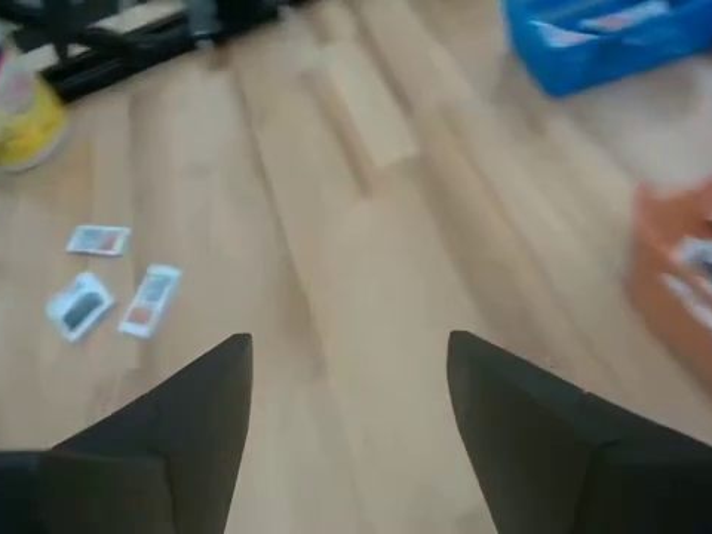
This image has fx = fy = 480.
Question: Estimate how far the blue bin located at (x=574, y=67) sits to the left or right of the gripper tips. Roughly is fine. Say it as you would aloud.
Answer: Twenty centimetres right.

Question: What depth would a depth sensor at the camera report for the blue bin? Roughly is fine. Say it as you would aloud.
Answer: Thirty-eight centimetres.

Question: In the gripper's camera frame: up or down to point at the blue bin?
Answer: Up.

